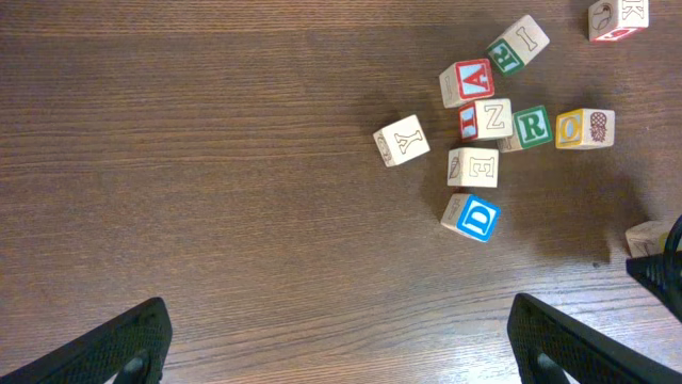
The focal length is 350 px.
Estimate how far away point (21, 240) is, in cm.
26.2
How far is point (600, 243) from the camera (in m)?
0.32
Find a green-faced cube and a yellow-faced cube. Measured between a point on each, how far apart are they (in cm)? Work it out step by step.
Green-faced cube: pixel (531, 134), depth ≈ 27.9 cm
Yellow-faced cube: pixel (586, 126), depth ≈ 28.6 cm
Difference in the image plane ≈ 5.1 cm
Depth difference = 28.6 − 27.9 = 0.7 cm
Distance = √(difference in the image plane² + depth difference²) = √(5.1² + 0.7²) = 5.1 cm
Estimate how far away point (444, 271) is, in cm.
30.4
